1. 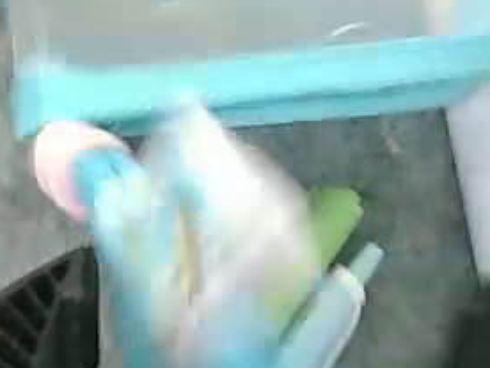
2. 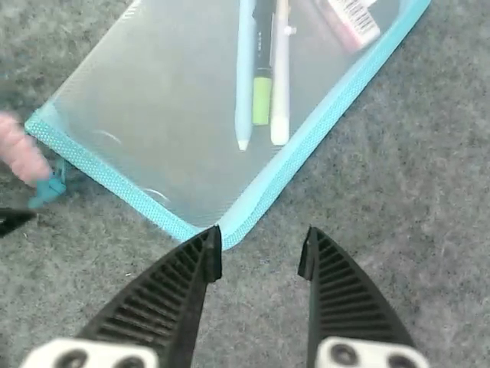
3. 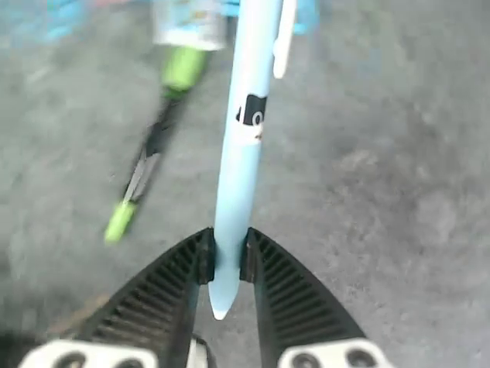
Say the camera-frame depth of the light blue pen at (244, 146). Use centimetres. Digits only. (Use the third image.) 11.4
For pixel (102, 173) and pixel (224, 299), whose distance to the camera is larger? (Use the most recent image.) pixel (102, 173)
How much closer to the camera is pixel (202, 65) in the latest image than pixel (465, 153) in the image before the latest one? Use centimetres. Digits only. 3.5
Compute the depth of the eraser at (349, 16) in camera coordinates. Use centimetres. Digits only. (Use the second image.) 21.6
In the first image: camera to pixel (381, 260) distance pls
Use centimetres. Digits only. 21.1
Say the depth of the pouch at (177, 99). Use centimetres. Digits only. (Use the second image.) 20.5
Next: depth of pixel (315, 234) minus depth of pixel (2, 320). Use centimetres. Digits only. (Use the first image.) 8.7
